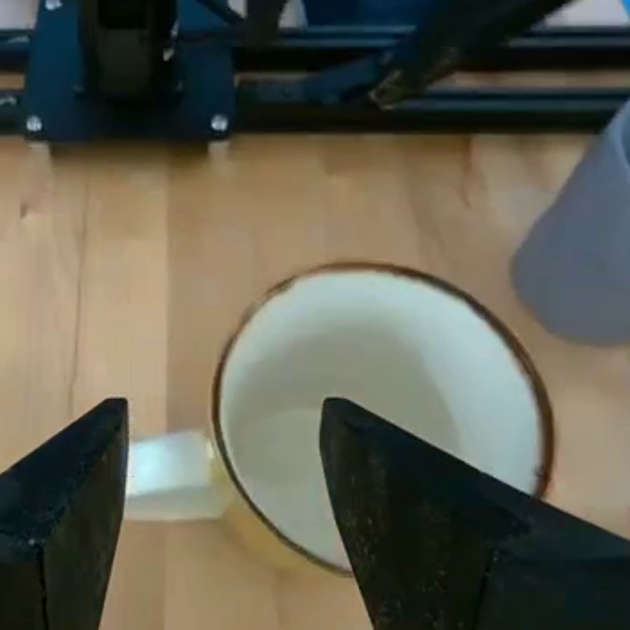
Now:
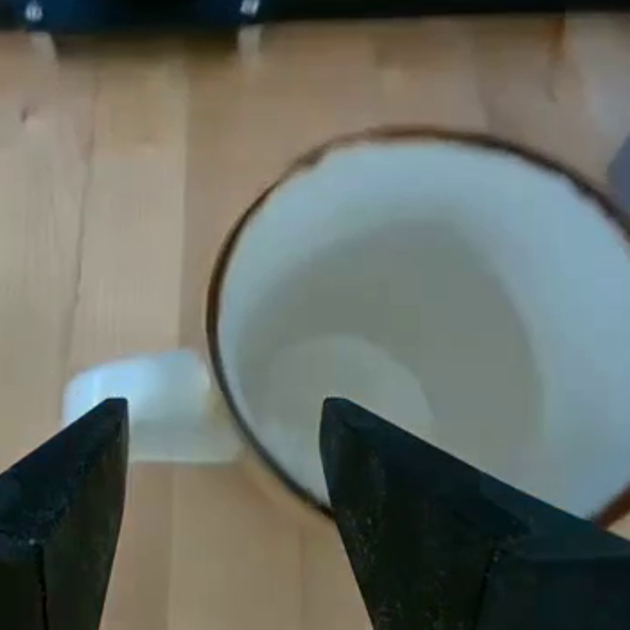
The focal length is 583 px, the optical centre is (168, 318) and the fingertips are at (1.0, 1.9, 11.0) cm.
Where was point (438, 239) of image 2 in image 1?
[377, 340]
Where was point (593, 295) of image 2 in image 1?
[487, 385]
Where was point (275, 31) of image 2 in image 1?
[241, 142]
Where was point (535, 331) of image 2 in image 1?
[448, 409]
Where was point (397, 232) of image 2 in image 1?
[348, 334]
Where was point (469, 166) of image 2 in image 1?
[398, 290]
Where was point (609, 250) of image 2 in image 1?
[496, 353]
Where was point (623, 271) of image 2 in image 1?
[506, 369]
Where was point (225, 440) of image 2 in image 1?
[216, 497]
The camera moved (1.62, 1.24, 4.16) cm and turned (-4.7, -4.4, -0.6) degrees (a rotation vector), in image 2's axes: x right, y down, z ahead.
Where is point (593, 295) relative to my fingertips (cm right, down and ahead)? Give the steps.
In image 1: (487, 385)
Lens distortion: small
With the camera's turn undone = (487, 385) rotated by (4.7, 4.4, 0.6) degrees = (545, 343)
Shift in x = 545 - 593 = -48 px
Pixels from centre = 545 - 168 = 377 px
Depth = (focal length * move right - pixels from centre * move ahead) / shift = (583 * 1.62 - 377 * 4.16) / (-48) = (944.46 - 1568.32) / (-48) = -623.86 / (-48) = 13.0 cm
Right of the camera = (x - centre x) * depth / focal length = (593 - 168) * 13.0 / 583 = 9.5 cm
Down from the camera = (y - centre y) * depth / focal length = (295 - 318) * 13.0 / 583 = -0.5 cm
From the fingertips = (right, down, depth) - fingertips = (9.5, -0.5, 13.0) - (1.0, 1.9, 11.0) = (8.5, -2.4, 2.0) cm
If I closed now, would that point be between the fingertips? no
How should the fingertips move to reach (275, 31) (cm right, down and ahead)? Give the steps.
In image 1: (241, 142)
Lens distortion: small
With the camera's turn undone = (241, 142) rotated by (4.7, 4.4, 0.6) degrees = (292, 87)
Shift in y = 87 - 31 = 56 px
Pixels from centre = 87 - 318 = -231 px
Depth = (focal length * move down - pixels from centre * move ahead) / shift = (583 * 1.24 - (-231) * 4.16) / 56 = (722.92 - (-960.96)) / 56 = 1683.88 / 56 = 30.1 cm
Right of the camera = (x - centre x) * depth / focal length = (275 - 168) * 30.1 / 583 = 5.5 cm
Down from the camera = (y - centre y) * depth / focal length = (31 - 318) * 30.1 / 583 = -14.8 cm
From the fingertips = (right, down, depth) - fingertips = (5.5, -14.8, 30.1) - (1.0, 1.9, 11.0) = (4.5, -16.7, 19.1) cm
If I closed now, would that point be between the fingertips? no
